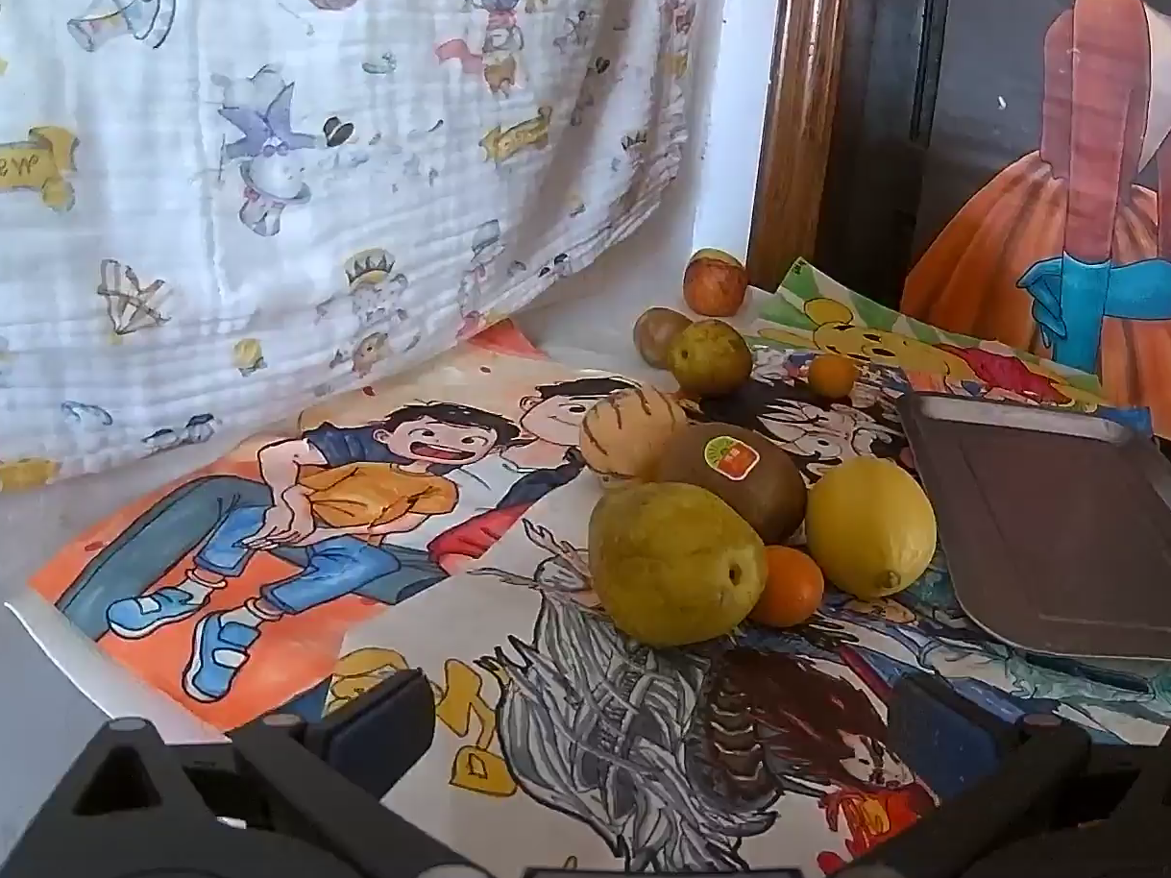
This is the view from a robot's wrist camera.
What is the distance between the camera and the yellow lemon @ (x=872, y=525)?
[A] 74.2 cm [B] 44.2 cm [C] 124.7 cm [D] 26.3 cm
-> [D] 26.3 cm
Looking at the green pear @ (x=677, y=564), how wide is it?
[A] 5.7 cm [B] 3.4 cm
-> [A] 5.7 cm
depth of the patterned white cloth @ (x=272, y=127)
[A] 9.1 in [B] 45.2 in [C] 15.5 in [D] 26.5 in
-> [A] 9.1 in
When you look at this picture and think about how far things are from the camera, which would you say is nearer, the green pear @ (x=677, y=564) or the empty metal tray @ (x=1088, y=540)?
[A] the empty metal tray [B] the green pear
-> [B] the green pear
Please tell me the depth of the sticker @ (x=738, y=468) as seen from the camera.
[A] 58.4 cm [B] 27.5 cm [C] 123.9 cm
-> [B] 27.5 cm
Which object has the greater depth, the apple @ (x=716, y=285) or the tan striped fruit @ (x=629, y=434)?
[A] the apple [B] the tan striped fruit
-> [A] the apple
